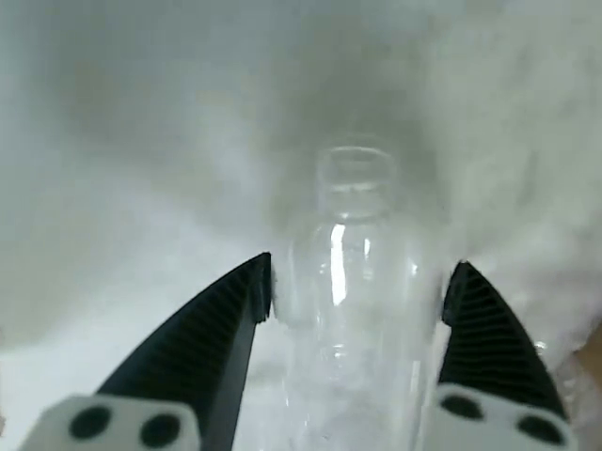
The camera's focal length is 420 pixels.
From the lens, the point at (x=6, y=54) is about 109 mm away.
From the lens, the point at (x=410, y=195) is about 128 mm away.
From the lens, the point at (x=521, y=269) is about 141 mm away.
